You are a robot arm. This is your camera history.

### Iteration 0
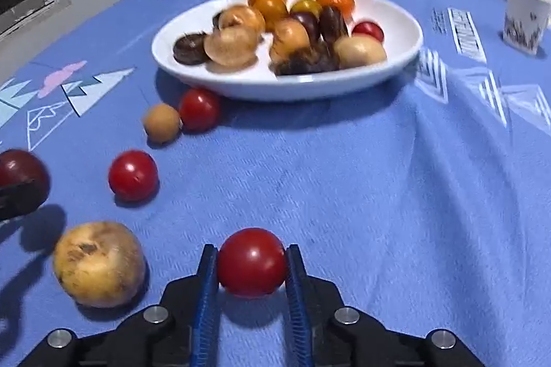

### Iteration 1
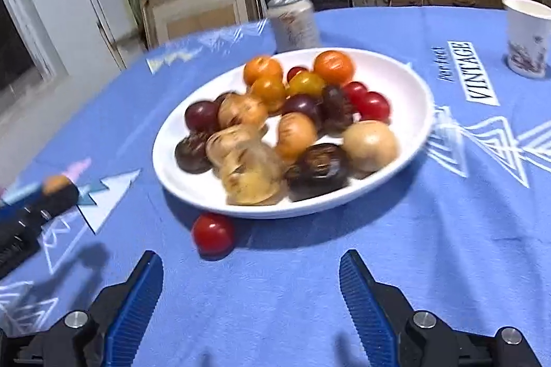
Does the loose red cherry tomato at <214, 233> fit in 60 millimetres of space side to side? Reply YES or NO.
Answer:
YES.
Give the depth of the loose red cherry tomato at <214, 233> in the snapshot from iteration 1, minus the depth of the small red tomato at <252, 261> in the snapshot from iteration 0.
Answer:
108 millimetres.
